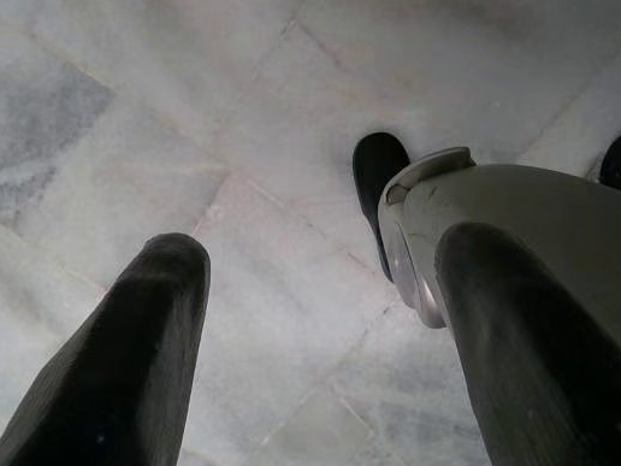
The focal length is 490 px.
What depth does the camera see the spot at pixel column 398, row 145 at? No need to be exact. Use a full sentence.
Seen from the camera, the spot at pixel column 398, row 145 lies at a depth of 59cm.

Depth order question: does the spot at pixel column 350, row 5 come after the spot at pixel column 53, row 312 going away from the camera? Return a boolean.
false

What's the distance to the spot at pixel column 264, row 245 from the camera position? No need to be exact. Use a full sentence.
Measured from the camera, the spot at pixel column 264, row 245 is 63cm away.

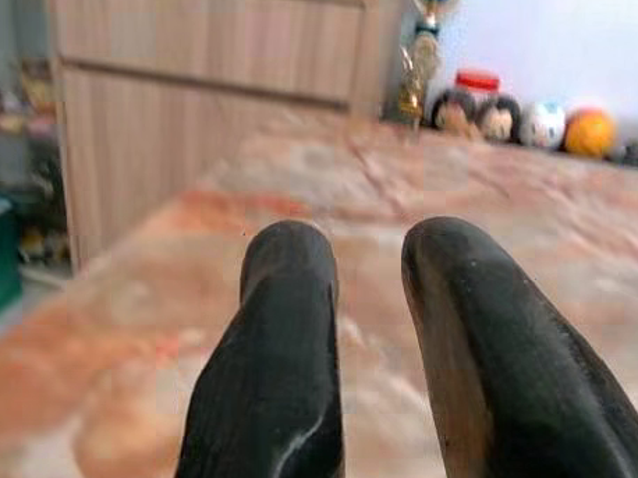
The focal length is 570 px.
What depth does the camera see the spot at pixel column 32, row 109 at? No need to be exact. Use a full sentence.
Seen from the camera, the spot at pixel column 32, row 109 lies at a depth of 140cm.

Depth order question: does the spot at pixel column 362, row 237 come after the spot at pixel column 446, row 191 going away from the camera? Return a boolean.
false

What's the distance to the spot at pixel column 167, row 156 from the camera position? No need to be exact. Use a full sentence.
Measured from the camera, the spot at pixel column 167, row 156 is 104cm away.

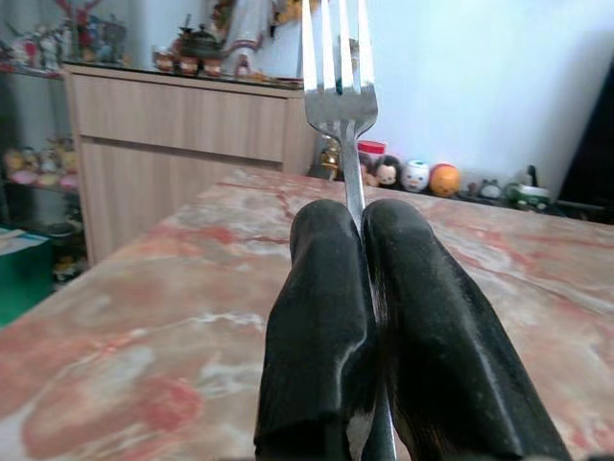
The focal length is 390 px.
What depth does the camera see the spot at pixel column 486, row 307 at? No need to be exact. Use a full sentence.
Seen from the camera, the spot at pixel column 486, row 307 lies at a depth of 7cm.

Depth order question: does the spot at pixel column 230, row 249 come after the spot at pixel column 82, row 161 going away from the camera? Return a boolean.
false

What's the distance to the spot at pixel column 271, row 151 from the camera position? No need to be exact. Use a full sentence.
Measured from the camera, the spot at pixel column 271, row 151 is 93cm away.

